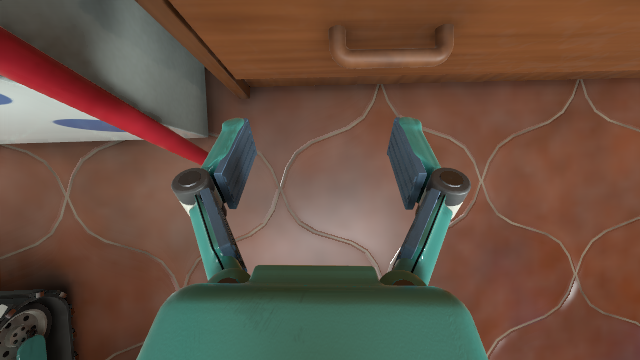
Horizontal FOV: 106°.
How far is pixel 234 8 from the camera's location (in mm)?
189

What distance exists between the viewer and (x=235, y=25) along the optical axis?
0.694 ft

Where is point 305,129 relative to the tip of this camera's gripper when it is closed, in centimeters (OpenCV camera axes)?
(-2.6, -7.0, 30.0)

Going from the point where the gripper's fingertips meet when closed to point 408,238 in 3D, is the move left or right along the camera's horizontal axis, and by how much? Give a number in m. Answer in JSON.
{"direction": "right", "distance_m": 0.028}

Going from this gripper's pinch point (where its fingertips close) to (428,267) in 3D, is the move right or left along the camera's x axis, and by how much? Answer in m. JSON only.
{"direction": "right", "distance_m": 0.035}

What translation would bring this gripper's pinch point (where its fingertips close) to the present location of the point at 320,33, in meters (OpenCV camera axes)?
(0.000, -0.117, 0.094)

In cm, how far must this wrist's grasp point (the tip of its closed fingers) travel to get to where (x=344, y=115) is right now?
31.9

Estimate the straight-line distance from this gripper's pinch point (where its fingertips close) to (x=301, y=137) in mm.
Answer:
308

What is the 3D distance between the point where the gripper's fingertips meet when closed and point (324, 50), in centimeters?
17.5

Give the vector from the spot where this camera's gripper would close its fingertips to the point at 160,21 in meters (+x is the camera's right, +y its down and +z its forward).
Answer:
(-0.130, -0.108, 0.064)

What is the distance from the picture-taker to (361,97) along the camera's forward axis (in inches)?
17.16

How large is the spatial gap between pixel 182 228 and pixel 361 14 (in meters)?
0.427

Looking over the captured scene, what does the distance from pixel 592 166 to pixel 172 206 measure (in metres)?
0.774

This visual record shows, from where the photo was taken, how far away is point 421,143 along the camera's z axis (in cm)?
11.3

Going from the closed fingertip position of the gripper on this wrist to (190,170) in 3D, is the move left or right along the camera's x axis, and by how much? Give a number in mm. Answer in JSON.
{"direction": "left", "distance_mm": 54}

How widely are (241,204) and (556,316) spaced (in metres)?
0.636

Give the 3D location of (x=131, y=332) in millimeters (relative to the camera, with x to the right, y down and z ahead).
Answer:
(-341, 276, 444)

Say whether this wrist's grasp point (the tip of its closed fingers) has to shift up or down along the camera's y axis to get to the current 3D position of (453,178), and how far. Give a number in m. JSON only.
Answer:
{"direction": "down", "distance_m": 0.020}

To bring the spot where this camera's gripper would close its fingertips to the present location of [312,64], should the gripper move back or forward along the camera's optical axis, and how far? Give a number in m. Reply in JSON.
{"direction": "forward", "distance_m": 0.163}

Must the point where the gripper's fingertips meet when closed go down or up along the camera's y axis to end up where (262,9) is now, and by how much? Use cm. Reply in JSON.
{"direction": "up", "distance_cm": 11.3}
